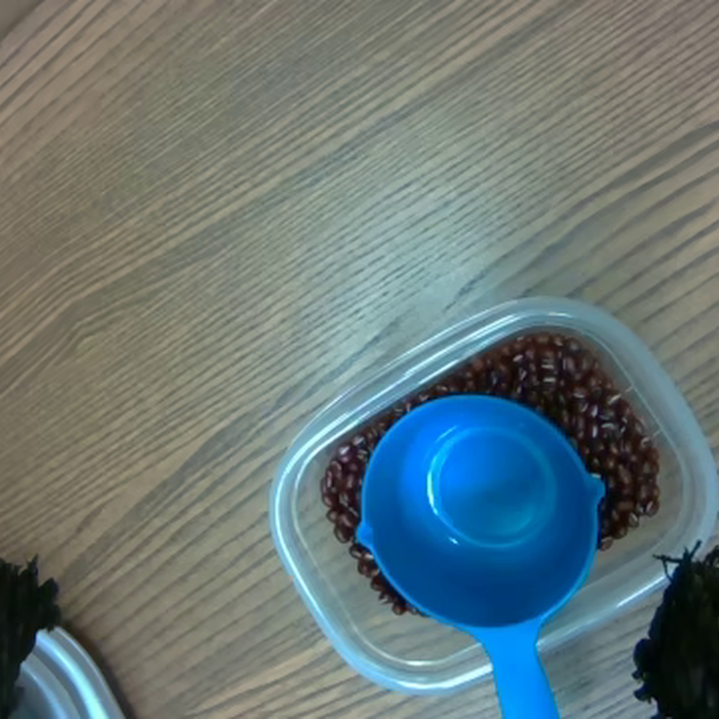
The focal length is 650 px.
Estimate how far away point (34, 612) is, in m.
0.096
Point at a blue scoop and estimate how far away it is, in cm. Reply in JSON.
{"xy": [480, 488], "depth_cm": 27.2}
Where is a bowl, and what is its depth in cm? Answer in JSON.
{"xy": [408, 652], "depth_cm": 25.9}
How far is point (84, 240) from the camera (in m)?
0.351
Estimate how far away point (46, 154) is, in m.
0.355
